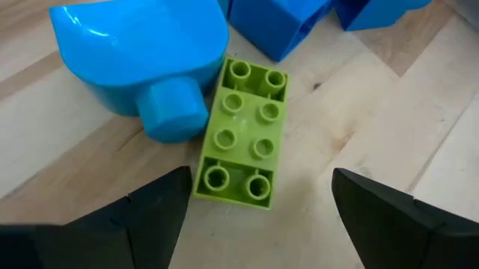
- Someone faces the lens and wants the lime-green block at pixel (243, 134). Starting from the round peg, which way should they reach, their right or left?
- left
- Along the image's horizontal, which way should someone push the lime-green block at pixel (243, 134) to move it toward the round peg, left or right?
- left
